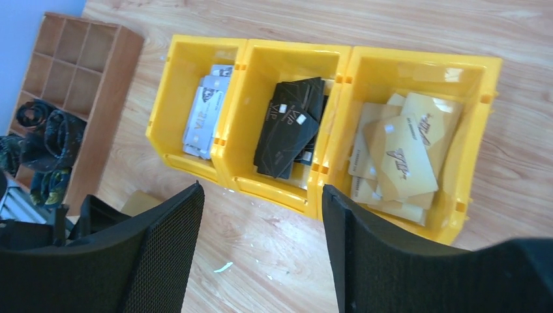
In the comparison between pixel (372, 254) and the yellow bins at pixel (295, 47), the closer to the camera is pixel (372, 254).
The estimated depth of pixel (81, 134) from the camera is 47.5 cm.
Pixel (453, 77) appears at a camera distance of 25.3 cm.
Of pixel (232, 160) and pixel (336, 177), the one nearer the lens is pixel (336, 177).
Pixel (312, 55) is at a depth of 29.2 cm.
